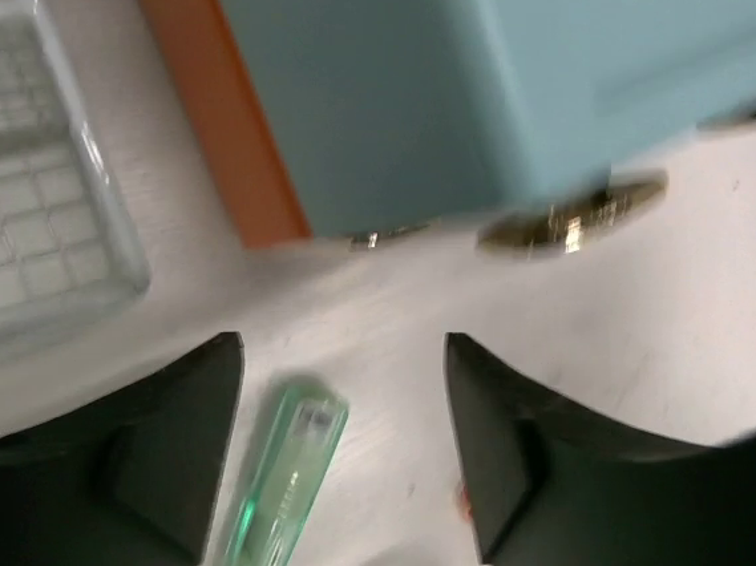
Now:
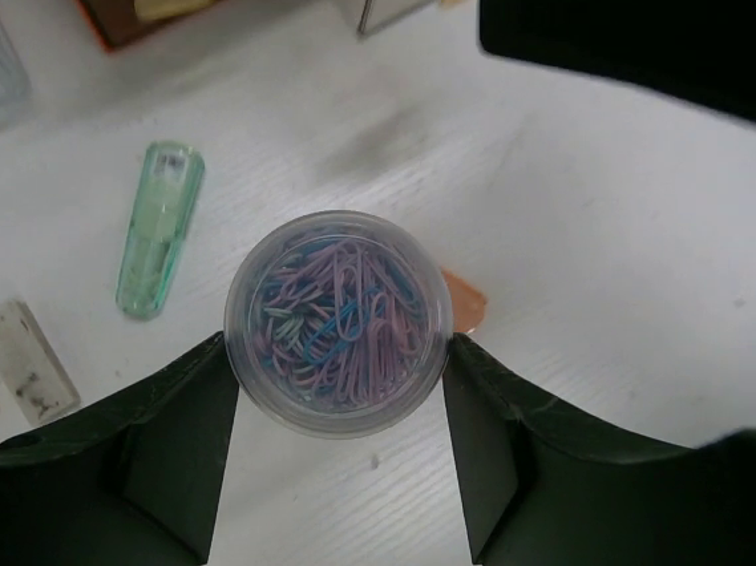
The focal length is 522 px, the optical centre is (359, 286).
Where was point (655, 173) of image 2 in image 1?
[723, 417]
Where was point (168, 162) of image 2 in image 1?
[312, 421]
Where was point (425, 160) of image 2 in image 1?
hidden
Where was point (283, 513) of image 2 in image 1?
out of view
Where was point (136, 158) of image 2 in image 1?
[257, 390]
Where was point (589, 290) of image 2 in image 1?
hidden
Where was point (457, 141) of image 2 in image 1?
[583, 381]
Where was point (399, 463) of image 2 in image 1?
out of view
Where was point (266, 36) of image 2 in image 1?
[426, 240]
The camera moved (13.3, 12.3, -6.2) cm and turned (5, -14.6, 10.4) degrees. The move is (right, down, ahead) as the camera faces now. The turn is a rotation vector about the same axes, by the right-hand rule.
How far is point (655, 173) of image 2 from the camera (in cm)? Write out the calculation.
In image 1: (723, 417)
Lens distortion: small
Corrected for the turn = (723, 417) rotated by (-5, 14.6, -10.4) degrees = (1014, 406)
Shift in x = 1014 - 655 = 359 px
Pixels from centre = 1014 - 359 = 655 px
Depth = (focal length * move right - pixels from centre * move ahead) / shift = (522 * 13.3 - 655 * (-6.2)) / 359 = (6942.6 - (-4061)) / 359 = 11003.6 / 359 = 30.7 cm
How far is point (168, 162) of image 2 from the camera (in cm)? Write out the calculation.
In image 1: (312, 421)
Lens distortion: small
Corrected for the turn = (312, 421) rotated by (-5, 14.6, -10.4) degrees = (477, 468)
Shift in x = 477 - 168 = 309 px
Pixels from centre = 477 - 359 = 118 px
Depth = (focal length * move right - pixels from centre * move ahead) / shift = (522 * 13.3 - 118 * (-6.2)) / 309 = (6942.6 - (-731.6)) / 309 = 7674.2 / 309 = 24.8 cm
